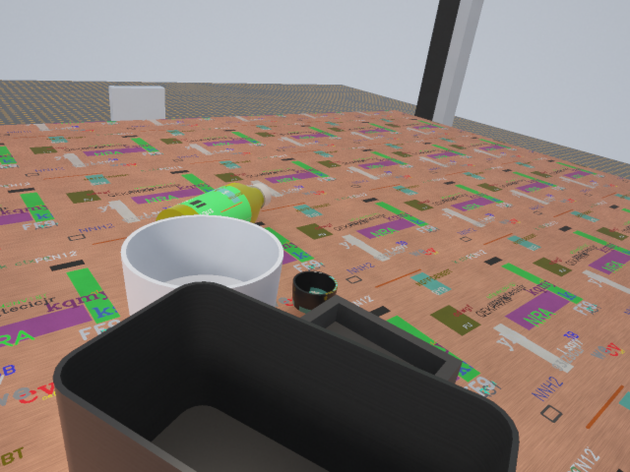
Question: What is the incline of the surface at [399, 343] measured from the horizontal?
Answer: around 90°

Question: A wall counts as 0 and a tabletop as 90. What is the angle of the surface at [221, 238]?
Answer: around 3°

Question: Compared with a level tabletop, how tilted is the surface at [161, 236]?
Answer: around 87°

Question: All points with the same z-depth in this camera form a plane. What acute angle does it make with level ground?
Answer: around 64°

